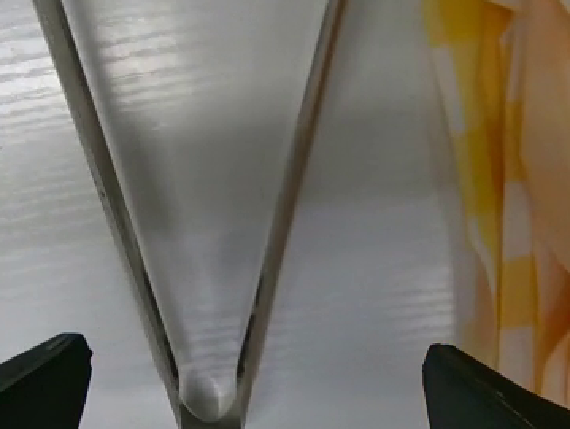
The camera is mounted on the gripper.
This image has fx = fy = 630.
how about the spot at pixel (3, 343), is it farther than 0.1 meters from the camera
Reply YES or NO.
YES.

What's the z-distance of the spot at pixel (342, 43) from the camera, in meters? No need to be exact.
Roughly 0.19 meters.

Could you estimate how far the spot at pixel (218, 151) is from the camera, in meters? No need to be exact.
Roughly 0.20 meters.

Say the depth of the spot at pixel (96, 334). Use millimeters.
Roughly 207 millimeters.

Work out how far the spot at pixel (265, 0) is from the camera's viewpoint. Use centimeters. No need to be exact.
Roughly 19 centimeters.

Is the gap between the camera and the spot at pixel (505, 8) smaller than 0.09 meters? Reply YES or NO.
NO.

